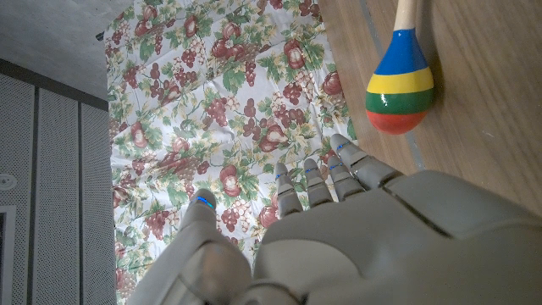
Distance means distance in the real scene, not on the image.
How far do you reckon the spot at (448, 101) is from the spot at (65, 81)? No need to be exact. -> 183 cm
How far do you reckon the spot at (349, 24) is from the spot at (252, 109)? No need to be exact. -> 34 cm
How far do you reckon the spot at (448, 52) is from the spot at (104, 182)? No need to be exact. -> 172 cm
